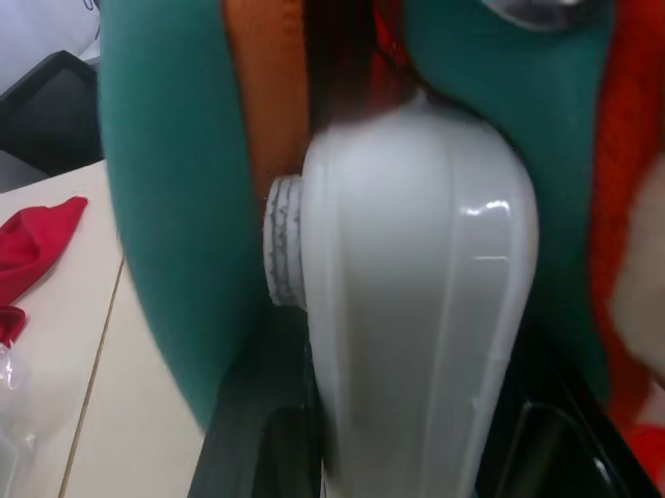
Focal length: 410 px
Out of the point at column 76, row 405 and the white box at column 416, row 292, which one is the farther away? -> the point at column 76, row 405
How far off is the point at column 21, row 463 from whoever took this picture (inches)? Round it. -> 10 inches
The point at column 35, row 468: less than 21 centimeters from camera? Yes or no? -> no
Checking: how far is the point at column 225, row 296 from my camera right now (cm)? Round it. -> 6 centimeters
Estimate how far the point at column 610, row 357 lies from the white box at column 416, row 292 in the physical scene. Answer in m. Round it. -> 0.04 meters
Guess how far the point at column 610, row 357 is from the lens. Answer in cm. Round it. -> 7 centimeters
